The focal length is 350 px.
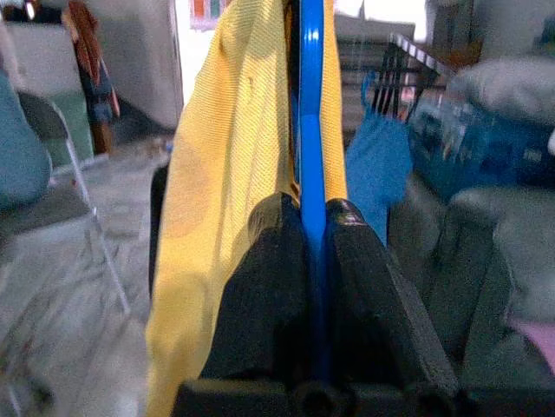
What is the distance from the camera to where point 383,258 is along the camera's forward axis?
2.78 inches

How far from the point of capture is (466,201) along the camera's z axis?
903mm

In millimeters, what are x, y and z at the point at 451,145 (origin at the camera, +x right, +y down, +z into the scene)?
(515, -167, 1025)

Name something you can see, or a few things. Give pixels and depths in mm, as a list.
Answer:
- yellow shirt [225,148]: 143 mm

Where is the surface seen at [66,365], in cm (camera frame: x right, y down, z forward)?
(-62.1, 48.0, 101.1)

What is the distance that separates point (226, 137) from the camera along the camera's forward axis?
142 mm

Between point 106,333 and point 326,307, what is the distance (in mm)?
1264

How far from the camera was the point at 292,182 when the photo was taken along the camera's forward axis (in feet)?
0.368

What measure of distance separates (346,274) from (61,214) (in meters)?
1.177

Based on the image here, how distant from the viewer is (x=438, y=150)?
110.2cm

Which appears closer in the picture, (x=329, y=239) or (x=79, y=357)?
(x=329, y=239)

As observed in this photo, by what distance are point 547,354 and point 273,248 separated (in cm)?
67.7

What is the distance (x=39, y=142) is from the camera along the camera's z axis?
3.541 feet

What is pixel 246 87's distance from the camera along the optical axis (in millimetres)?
127

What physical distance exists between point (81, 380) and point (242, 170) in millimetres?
1117

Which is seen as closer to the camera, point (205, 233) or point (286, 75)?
point (286, 75)

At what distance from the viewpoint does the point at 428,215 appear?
105.5 centimetres

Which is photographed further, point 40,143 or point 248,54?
point 40,143
